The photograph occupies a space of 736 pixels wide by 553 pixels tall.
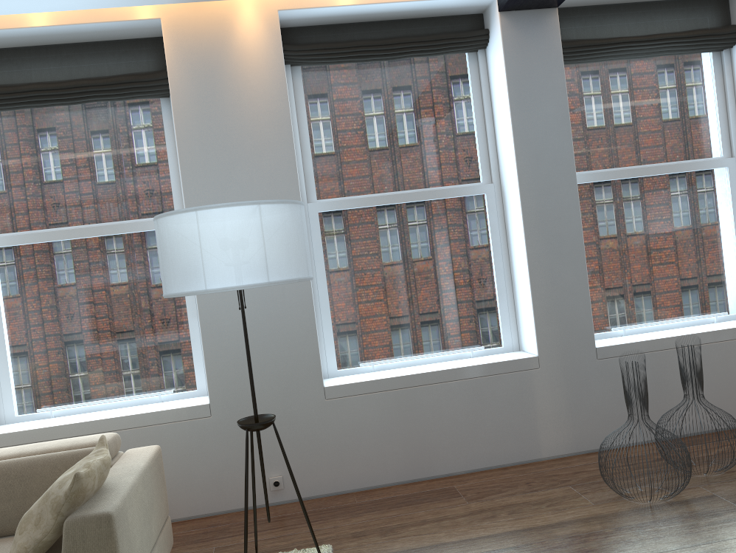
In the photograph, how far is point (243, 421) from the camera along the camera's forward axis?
123 inches

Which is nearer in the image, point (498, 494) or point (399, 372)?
point (498, 494)

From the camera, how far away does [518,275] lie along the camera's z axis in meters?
4.41

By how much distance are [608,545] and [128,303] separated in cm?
310

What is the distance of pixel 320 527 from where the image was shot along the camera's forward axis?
11.7 feet

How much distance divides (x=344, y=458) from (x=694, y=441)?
2276 millimetres

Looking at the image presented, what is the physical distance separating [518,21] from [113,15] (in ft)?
8.16

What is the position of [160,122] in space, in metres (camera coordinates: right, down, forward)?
(-1.35, -1.01, 4.27)

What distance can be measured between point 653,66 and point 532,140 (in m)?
1.28

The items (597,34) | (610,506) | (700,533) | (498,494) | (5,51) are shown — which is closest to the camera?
(700,533)

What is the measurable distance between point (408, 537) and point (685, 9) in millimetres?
4042

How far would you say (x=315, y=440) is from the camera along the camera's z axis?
4.04 m

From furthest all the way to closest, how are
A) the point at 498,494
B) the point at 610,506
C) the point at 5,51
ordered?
1. the point at 5,51
2. the point at 498,494
3. the point at 610,506

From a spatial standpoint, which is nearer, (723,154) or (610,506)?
(610,506)

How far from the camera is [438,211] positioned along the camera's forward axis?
4.47 m

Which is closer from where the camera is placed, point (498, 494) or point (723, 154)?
point (498, 494)

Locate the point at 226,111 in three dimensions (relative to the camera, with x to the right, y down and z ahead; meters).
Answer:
(-0.86, -0.99, 3.96)

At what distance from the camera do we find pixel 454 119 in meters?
4.52

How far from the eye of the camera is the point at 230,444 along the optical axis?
3.98 meters

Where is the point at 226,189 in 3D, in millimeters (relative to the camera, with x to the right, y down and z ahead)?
(-859, -527, 3964)

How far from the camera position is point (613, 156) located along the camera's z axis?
4670 mm

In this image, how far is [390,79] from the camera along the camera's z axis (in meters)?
4.46

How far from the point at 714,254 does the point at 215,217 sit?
3728 mm
